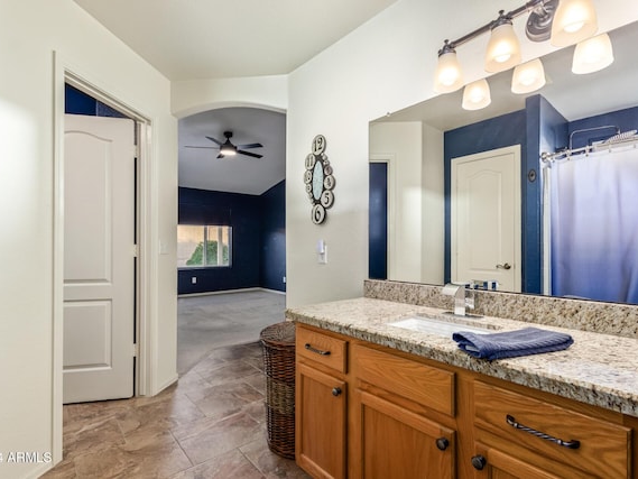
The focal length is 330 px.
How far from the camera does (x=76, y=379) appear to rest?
99.4 inches

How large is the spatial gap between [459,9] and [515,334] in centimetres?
151

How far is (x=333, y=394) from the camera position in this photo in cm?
139

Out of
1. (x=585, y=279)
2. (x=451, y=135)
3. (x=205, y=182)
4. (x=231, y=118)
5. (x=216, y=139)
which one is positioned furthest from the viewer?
(x=205, y=182)

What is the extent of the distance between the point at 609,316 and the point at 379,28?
6.14 ft

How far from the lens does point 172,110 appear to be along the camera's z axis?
2.88 m

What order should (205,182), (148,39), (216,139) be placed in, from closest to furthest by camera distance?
1. (148,39)
2. (216,139)
3. (205,182)

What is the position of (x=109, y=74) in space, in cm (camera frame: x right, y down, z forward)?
(-138, -109, 224)

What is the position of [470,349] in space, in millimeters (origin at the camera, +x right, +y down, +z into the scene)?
(430, 311, 926)

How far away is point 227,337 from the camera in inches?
172

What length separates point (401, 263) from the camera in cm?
184

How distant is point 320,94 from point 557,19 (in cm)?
153

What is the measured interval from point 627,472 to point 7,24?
2.73m

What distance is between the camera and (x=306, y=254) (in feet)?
8.26

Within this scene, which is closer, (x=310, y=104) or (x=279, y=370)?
(x=279, y=370)

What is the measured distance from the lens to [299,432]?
161 centimetres

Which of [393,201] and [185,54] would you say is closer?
[393,201]

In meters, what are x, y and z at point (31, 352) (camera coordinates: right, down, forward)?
(-1.44, 0.57, 1.73)

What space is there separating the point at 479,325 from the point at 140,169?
2.57m

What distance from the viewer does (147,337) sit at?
2.64 metres

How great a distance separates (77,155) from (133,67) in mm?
761

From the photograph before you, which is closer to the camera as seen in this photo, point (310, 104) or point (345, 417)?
point (345, 417)

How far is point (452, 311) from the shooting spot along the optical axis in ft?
5.05
